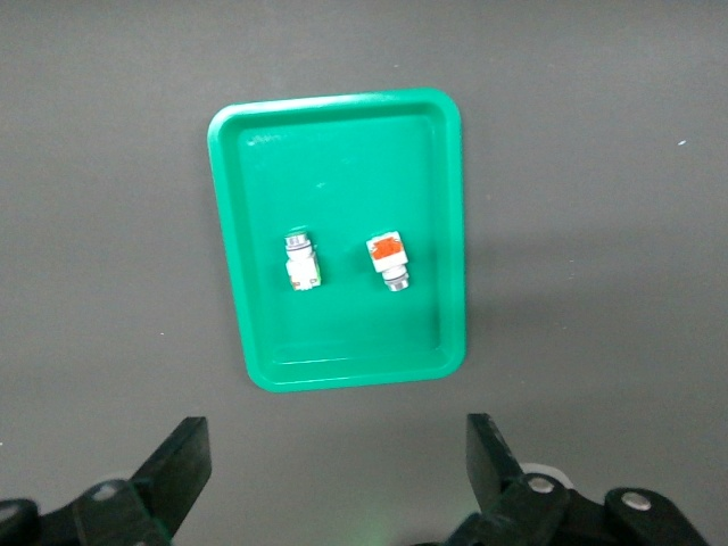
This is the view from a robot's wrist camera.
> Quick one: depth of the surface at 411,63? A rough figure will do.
47 centimeters, roughly.
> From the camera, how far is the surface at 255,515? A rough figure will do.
Roughly 62 centimeters from the viewpoint.
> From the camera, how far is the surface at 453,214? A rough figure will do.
Its depth is about 48 centimeters.
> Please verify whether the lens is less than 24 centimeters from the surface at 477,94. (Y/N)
N
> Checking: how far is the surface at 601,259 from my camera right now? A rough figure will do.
Around 53 centimeters.
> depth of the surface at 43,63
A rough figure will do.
Estimated at 45 centimeters.
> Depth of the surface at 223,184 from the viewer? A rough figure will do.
I'd say 46 centimeters.
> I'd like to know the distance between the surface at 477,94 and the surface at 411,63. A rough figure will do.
About 8 centimeters, straight-line.
